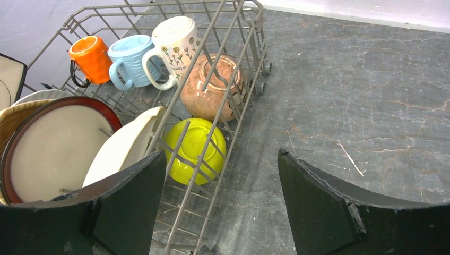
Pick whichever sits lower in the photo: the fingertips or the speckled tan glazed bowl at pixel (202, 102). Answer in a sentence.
The fingertips are lower in the photo.
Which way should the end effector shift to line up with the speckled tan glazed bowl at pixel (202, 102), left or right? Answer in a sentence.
To center on the speckled tan glazed bowl at pixel (202, 102), the arm must translate left.
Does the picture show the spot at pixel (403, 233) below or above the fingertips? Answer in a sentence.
The spot at pixel (403, 233) appears below the fingertips in the picture.
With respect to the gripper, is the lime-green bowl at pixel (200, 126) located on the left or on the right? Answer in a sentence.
The side of the gripper that the lime-green bowl at pixel (200, 126) is on is the left.
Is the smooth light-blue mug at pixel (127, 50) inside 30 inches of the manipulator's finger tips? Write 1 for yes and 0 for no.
1
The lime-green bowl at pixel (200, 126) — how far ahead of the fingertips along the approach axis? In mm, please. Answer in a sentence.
Along where the gripper points, the separation between its tips and the lime-green bowl at pixel (200, 126) is 144 millimetres.
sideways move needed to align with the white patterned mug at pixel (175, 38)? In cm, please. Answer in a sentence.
The lateral move that lines the hand up with the white patterned mug at pixel (175, 38) is 8.3 centimetres left.
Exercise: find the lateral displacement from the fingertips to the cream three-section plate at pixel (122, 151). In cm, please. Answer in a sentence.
For the fingers to line up with the cream three-section plate at pixel (122, 151), the hand should shift 10.3 centimetres left.
